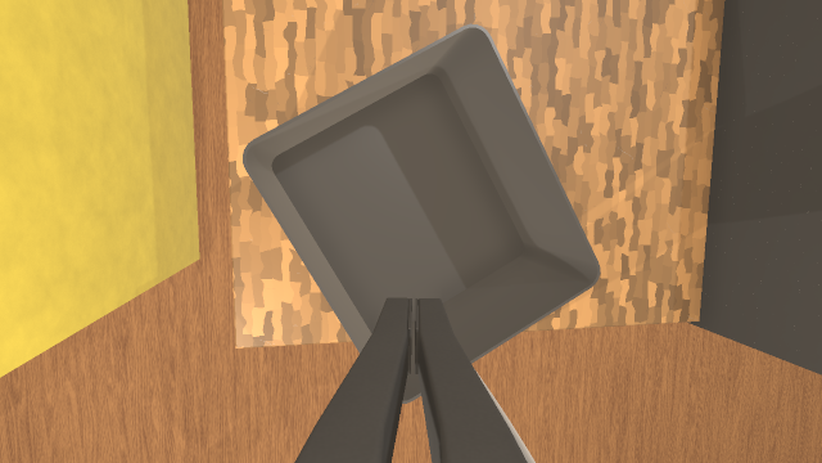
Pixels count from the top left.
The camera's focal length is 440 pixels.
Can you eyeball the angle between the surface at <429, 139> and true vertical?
~90 degrees
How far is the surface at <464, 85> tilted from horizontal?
~90 degrees
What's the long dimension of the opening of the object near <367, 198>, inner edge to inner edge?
~30 cm
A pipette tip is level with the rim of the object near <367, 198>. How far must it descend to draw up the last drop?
~19 cm
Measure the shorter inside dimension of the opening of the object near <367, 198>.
~27 cm
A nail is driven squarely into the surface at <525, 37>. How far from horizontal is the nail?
~90 degrees
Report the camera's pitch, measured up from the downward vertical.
~12 degrees
